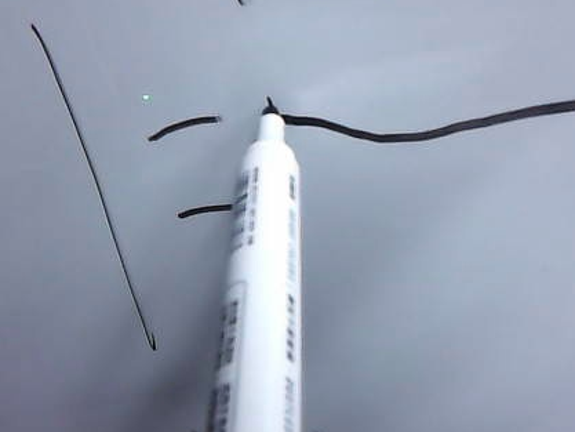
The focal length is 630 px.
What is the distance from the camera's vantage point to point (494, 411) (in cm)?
19.3

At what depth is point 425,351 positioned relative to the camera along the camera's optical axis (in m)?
0.19

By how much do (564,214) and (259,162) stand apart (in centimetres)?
7.5

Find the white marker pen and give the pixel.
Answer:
(257,331)

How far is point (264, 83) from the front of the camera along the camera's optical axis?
0.538 ft

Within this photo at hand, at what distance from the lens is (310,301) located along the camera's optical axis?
0.20 m

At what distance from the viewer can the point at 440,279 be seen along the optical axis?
0.574ft

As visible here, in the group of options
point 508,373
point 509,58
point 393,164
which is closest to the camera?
point 509,58

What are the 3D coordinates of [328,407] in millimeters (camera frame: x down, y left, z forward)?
(68, -15, 224)

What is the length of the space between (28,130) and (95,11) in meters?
0.06

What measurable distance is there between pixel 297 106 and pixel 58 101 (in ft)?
0.27

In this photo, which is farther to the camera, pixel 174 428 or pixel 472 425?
pixel 174 428

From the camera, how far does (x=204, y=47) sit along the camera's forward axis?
0.544 feet

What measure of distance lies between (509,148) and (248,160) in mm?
62

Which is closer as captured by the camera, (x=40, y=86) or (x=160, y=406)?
(x=40, y=86)

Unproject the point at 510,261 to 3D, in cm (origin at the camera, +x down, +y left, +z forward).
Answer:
(1.2, -5.9, 16.3)

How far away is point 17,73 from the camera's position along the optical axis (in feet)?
0.65

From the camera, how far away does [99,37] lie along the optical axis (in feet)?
0.58
